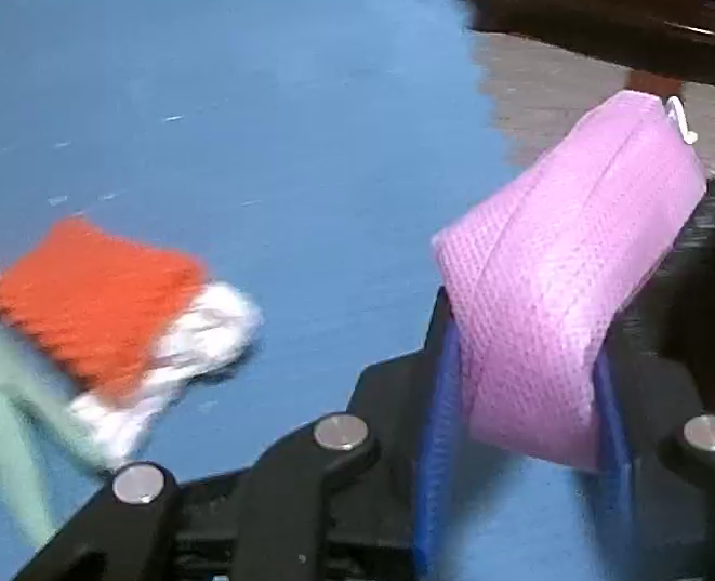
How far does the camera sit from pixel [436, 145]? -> Roughly 36.8 cm from the viewpoint.
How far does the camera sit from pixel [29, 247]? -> Roughly 33.7 cm from the viewpoint.
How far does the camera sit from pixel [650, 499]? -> Roughly 7.1 cm from the viewpoint.
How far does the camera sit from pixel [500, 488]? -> Roughly 24.0 cm from the viewpoint.
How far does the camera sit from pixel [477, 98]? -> Roughly 39.4 cm from the viewpoint.
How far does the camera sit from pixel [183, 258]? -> Roughly 26.3 cm from the viewpoint.
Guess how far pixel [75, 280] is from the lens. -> It's about 28.8 cm away.
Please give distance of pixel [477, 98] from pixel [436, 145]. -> About 5.3 cm apart.
